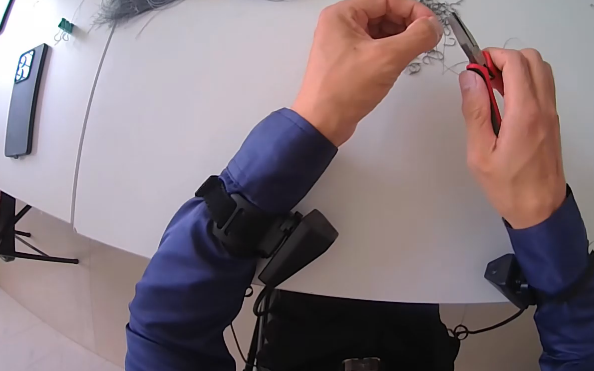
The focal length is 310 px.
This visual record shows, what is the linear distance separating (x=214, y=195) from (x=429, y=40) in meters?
0.18

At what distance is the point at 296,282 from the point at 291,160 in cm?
12.9

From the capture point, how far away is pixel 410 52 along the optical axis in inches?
6.60

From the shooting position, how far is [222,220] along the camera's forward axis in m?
0.21

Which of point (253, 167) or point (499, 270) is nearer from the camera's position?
point (253, 167)

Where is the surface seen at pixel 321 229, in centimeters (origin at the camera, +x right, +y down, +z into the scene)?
(1.8, 3.3, 22.7)

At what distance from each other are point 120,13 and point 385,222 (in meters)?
0.38

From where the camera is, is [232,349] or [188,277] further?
[232,349]

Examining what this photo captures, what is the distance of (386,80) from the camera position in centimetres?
17.6

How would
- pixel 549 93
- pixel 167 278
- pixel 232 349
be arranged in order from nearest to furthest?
pixel 549 93 < pixel 167 278 < pixel 232 349

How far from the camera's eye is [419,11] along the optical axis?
0.18 meters

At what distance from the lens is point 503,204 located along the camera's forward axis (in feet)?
0.59

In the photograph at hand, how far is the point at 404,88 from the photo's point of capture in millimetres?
265

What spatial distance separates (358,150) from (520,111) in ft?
0.45

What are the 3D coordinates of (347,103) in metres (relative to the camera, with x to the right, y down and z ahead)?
(0.031, -0.051, 0.183)

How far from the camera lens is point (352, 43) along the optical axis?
180 millimetres

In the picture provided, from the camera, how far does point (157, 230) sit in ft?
0.94

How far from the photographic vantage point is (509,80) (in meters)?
0.16

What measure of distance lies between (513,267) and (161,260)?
0.30 meters

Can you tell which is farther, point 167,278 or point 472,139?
point 167,278

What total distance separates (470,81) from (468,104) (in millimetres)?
16

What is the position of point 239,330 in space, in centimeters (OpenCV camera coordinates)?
(-15.1, 36.4, 69.9)

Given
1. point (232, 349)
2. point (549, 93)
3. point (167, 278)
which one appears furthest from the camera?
point (232, 349)
